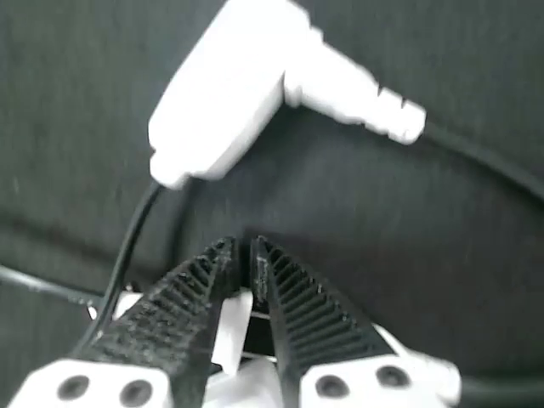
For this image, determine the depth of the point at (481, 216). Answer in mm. 107mm.
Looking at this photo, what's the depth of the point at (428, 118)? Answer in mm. 107mm.
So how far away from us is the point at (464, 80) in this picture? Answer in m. 0.106m.
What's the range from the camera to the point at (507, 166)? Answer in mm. 104mm.
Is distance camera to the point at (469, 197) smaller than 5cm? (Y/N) N.
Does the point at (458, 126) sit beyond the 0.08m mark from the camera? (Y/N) Y.
